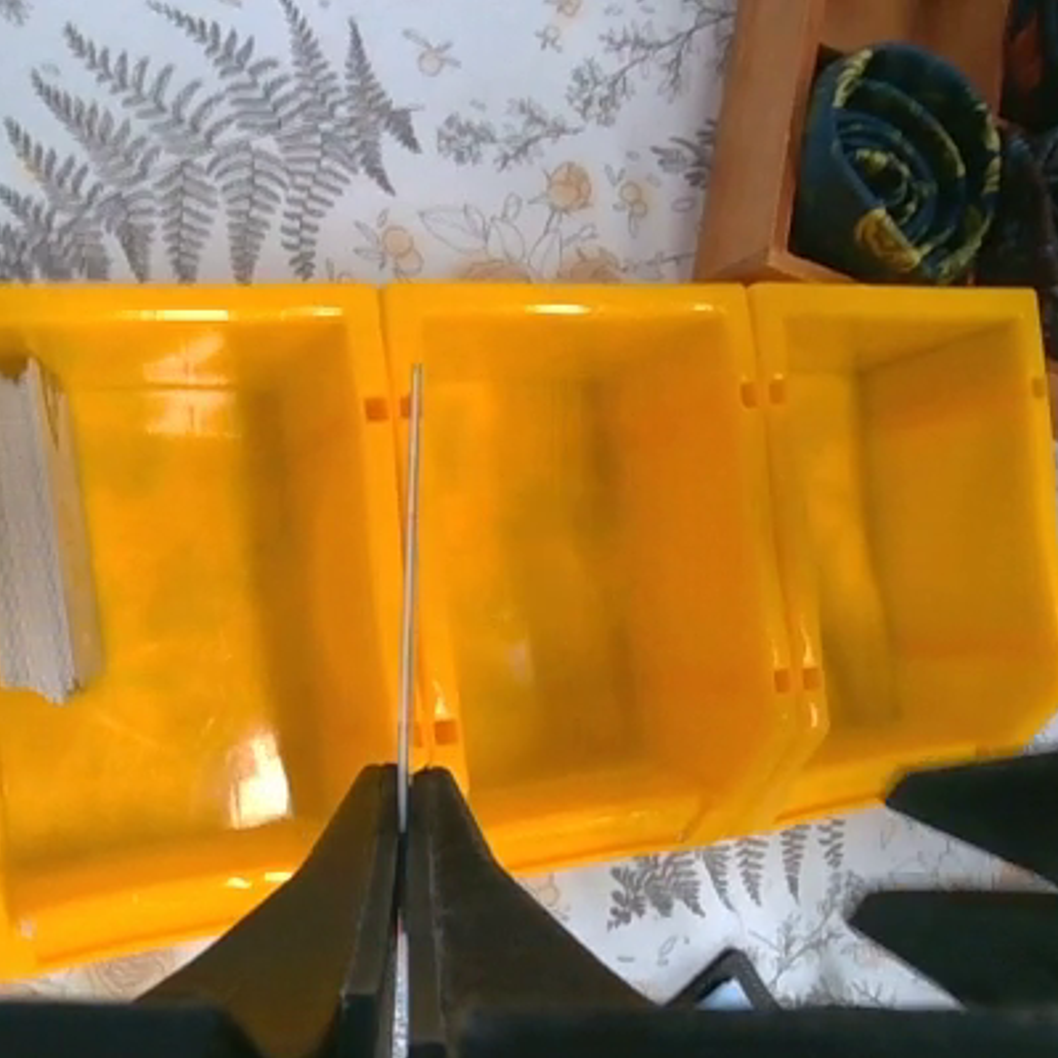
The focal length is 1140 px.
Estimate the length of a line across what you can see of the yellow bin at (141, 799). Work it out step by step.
Physical span: about 17.5 cm
Edges: (142, 290), (196, 934)
Apparent span = sqrt((196 - 142)^2 + (934 - 290)^2) = 646 px
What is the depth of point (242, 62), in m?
0.378
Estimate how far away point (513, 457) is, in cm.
40.6
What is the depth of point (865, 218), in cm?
38.1
